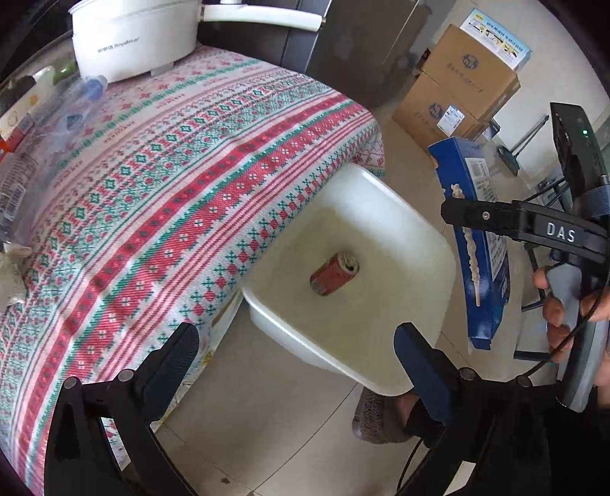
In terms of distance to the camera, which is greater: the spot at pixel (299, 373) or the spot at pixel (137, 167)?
the spot at pixel (299, 373)
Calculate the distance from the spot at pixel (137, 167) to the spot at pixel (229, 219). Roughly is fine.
10cm
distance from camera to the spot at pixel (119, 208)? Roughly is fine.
14cm
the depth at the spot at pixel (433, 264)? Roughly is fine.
29cm
